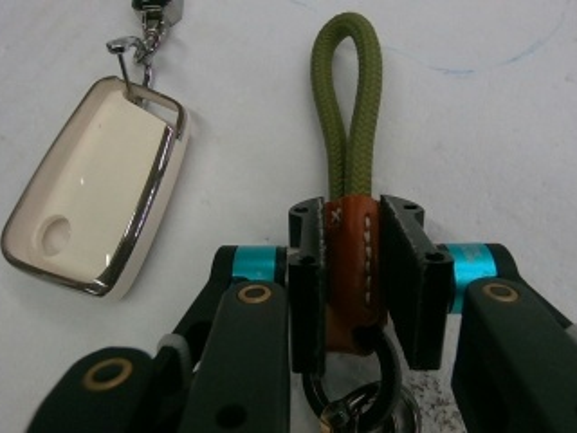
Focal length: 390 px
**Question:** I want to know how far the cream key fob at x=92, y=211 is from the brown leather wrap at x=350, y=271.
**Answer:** 8.1 centimetres.

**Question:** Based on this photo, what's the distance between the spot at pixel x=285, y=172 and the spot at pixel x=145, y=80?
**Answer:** 6.4 centimetres.

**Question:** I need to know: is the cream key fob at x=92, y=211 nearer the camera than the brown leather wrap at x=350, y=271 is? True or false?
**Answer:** False.

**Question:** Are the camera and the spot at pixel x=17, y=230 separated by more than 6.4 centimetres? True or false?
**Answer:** True.

